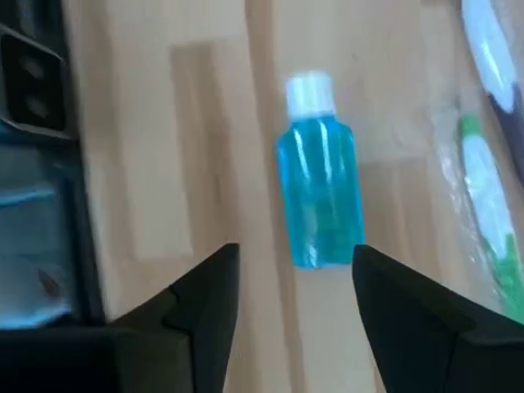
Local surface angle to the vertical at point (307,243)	61°
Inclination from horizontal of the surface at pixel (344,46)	0°
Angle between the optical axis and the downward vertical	5°
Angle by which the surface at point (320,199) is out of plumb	89°
